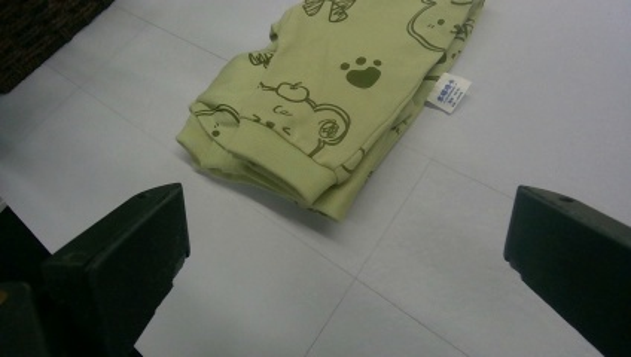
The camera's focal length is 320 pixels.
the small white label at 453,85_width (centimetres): 2.0
